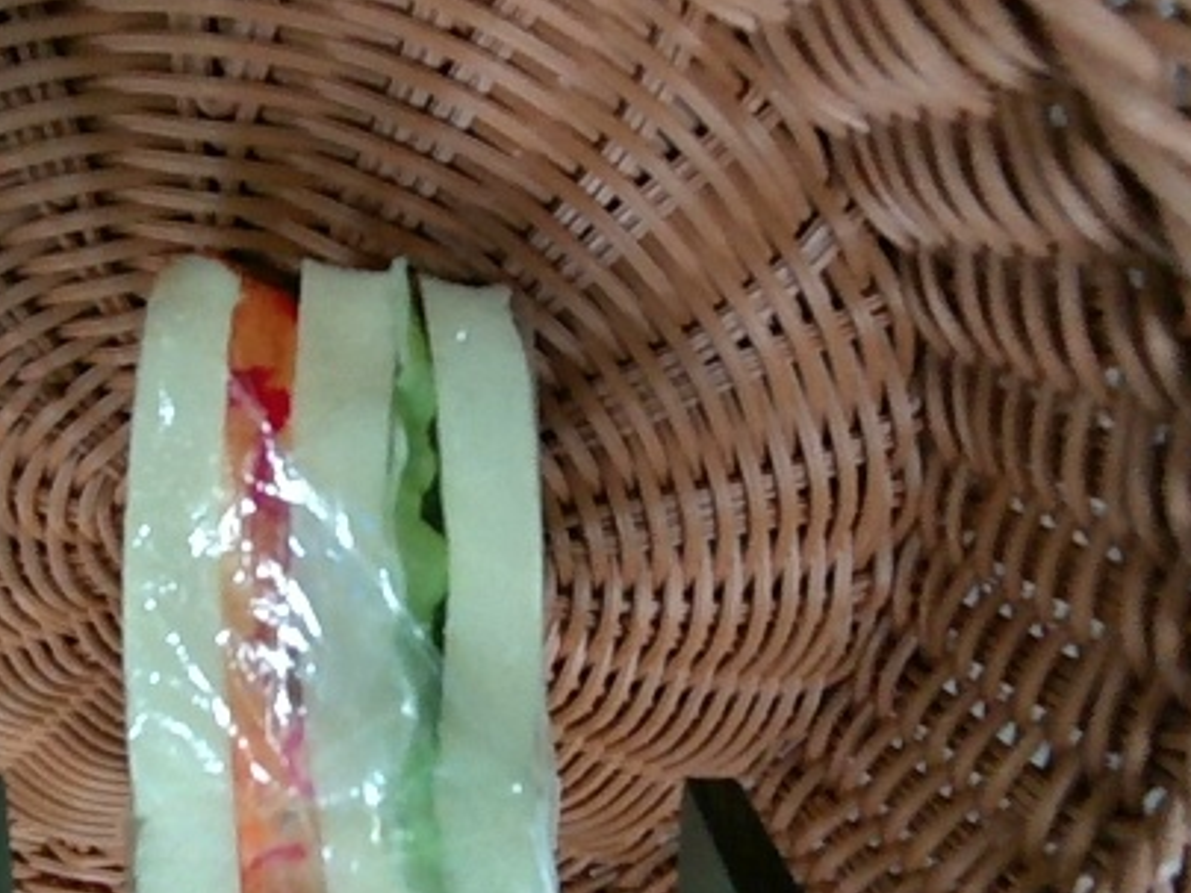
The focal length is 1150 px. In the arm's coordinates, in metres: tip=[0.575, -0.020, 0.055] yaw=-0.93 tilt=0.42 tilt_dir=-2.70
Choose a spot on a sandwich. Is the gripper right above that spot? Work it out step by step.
Sandwich: pixel (343, 797)
Going straight down, the gripper lands at: (353, 791)
Offset right in the image ≈ 0.003 m
Offset up in the image ≈ 0.026 m
Image right, in the arm's axes = (cos(yaw), sin(yaw)) = (cos(-0.93), sin(-0.93)) = (0.598, -0.802)
Image up, in the arm's axes = (-sin(yaw), cos(yaw)) = (0.802, 0.598)
Move = offset right × image right + offset up × image up = 0.003 × (0.598, -0.802) + 0.026 × (0.802, 0.598) = (0.023, 0.013) m
New position = tip + move = (0.575, -0.020) + (0.023, 0.013) = (0.598, -0.007) m
Distance to move = √(0.023² + 0.013²) = 0.026 m
Lined up (within 0.02 m)? 0.026 ≥ 0.02, so no
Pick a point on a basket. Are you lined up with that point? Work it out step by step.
Basket: pixel (903, 293)
Going straight down, the gripper lands at: (353, 791)
Offset right in the image ≈ 0.074 m
Offset up in the image ≈ 0.062 m
Image right, in the arm's axes = (cos(yaw), sin(yaw)) = (cos(-0.93), sin(-0.93)) = (0.598, -0.802)
Image up, in the arm's axes = (-sin(yaw), cos(yaw)) = (0.802, 0.598)
Move = offset right × image right + offset up × image up = 0.074 × (0.598, -0.802) + 0.062 × (0.802, 0.598) = (0.094, -0.022) m
New position = tip + move = (0.575, -0.020) + (0.094, -0.022) = (0.669, -0.042) m
Distance to move = √(0.094² + (-0.022)²) = 0.097 m
Lined up (within 0.02 m)? 0.097 ≥ 0.02, so no
